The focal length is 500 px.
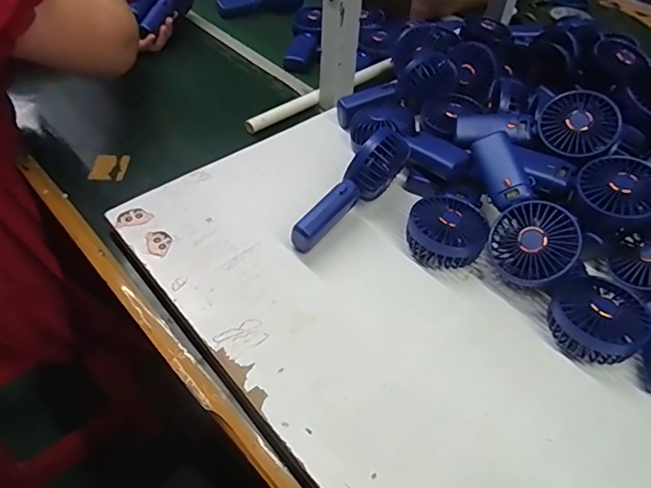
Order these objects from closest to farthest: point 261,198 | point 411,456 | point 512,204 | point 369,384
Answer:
point 411,456
point 369,384
point 512,204
point 261,198

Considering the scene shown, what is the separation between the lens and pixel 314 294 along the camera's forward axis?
0.52 metres

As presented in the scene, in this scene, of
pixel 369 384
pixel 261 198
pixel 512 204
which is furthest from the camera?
pixel 261 198

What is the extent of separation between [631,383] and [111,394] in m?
1.06

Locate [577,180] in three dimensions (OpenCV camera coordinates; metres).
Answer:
(0.275, -0.070, 0.543)

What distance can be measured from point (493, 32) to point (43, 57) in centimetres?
72.3

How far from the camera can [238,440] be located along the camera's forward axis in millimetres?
441

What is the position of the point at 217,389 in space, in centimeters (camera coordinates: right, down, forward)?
(-10.2, 13.7, 46.7)

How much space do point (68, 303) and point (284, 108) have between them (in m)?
0.44

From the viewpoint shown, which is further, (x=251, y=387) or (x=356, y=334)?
(x=356, y=334)

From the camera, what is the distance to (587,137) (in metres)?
0.57

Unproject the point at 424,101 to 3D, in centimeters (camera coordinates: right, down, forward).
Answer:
(14.2, -20.6, 71.4)

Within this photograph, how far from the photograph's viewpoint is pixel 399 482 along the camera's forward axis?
39.7cm

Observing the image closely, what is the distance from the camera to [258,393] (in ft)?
1.45

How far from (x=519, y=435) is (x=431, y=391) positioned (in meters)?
0.08

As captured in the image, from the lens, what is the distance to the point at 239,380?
1.474ft

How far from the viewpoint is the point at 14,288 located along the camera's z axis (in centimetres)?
70.2

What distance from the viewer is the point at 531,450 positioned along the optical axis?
1.391 feet

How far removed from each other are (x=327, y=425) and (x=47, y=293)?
505 mm

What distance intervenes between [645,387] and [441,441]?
213 mm

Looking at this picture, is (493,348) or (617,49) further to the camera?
(617,49)

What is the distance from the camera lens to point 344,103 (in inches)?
27.32

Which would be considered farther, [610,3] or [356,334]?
[610,3]
